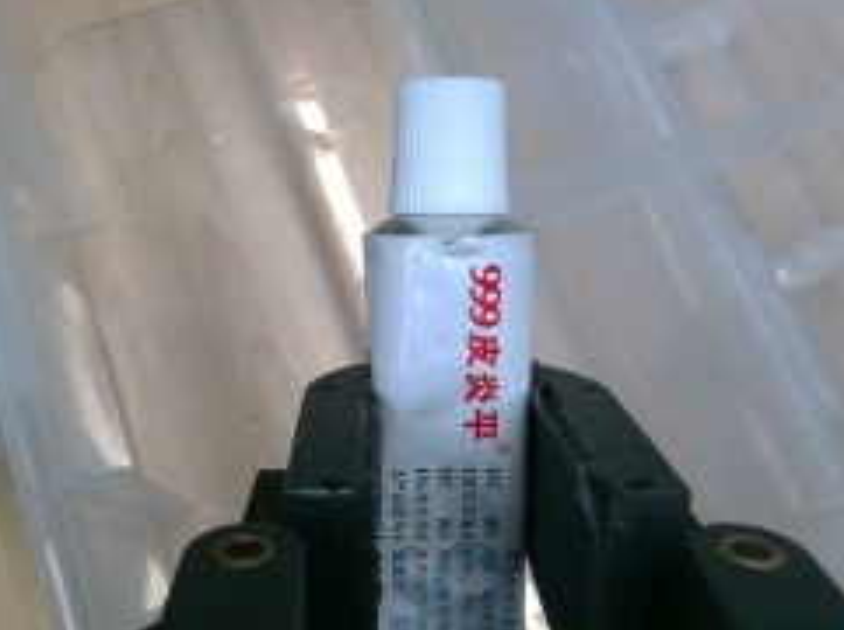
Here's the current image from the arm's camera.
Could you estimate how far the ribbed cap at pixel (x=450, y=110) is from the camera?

96 mm

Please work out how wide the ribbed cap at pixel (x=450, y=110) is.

14 mm

